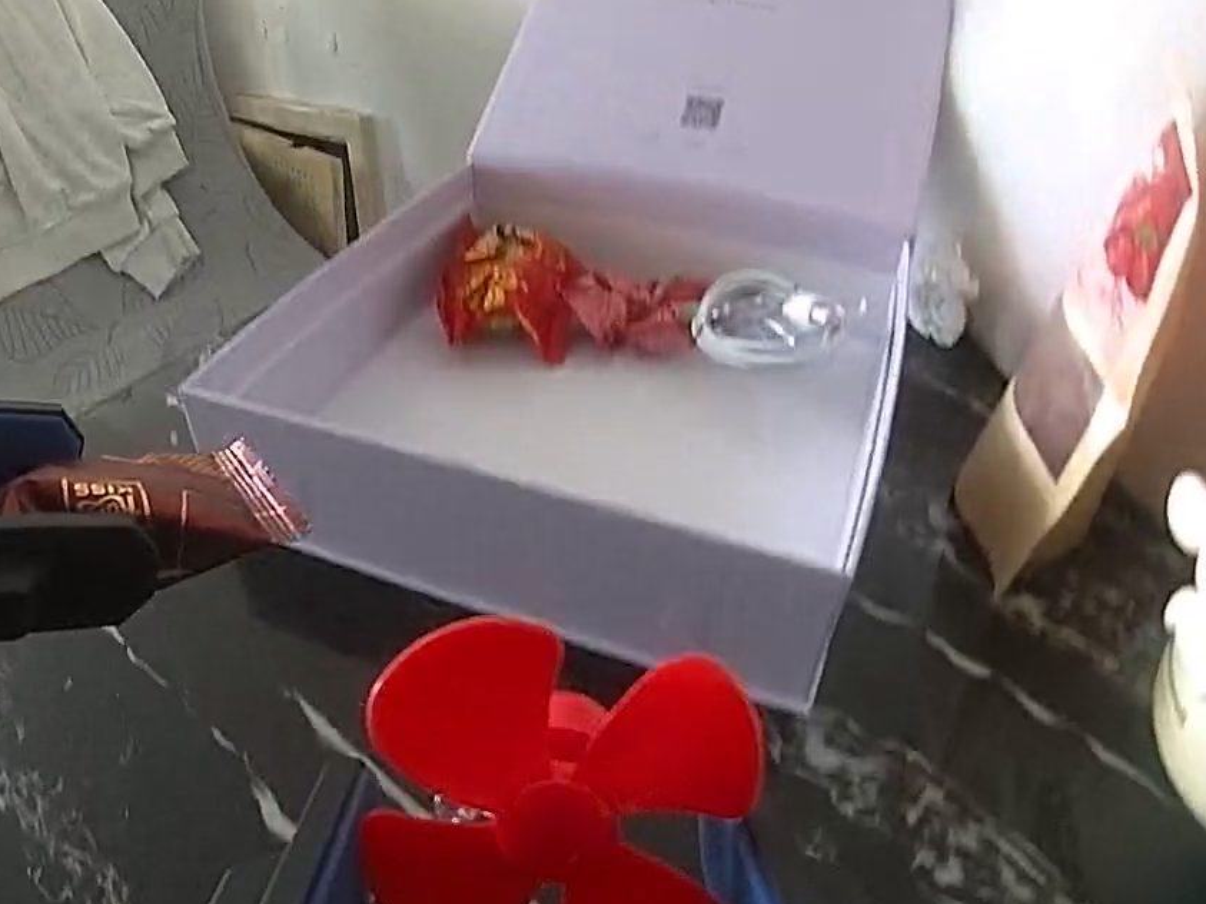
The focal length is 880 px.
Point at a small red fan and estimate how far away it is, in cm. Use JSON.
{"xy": [467, 713], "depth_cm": 10.1}
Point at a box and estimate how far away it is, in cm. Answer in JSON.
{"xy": [721, 80], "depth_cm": 38.1}
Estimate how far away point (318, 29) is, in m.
0.892
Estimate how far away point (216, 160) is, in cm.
92.0
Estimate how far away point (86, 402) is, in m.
0.807
